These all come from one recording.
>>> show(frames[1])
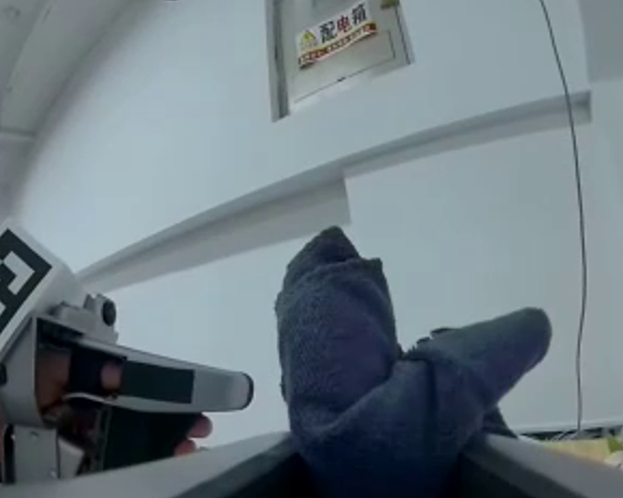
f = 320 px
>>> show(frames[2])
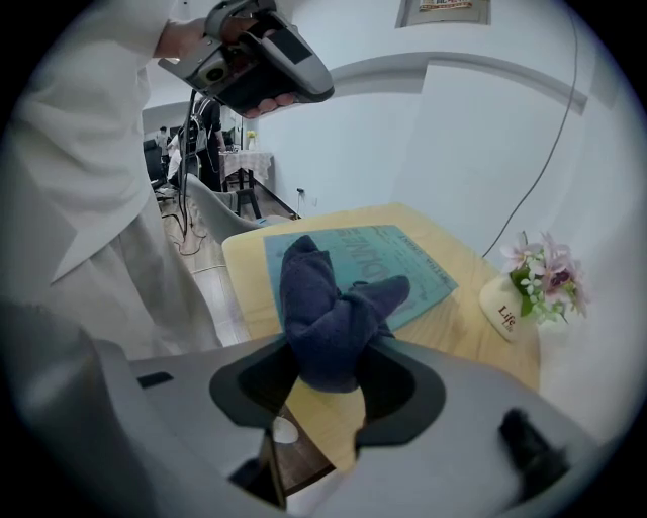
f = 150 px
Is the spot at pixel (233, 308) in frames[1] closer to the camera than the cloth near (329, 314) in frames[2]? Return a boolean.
False
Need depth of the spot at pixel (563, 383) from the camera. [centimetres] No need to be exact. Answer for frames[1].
59 centimeters.
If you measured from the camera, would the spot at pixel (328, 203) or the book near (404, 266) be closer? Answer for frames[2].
The book near (404, 266).
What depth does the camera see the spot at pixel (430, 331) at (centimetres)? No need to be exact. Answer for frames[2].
17 centimeters.
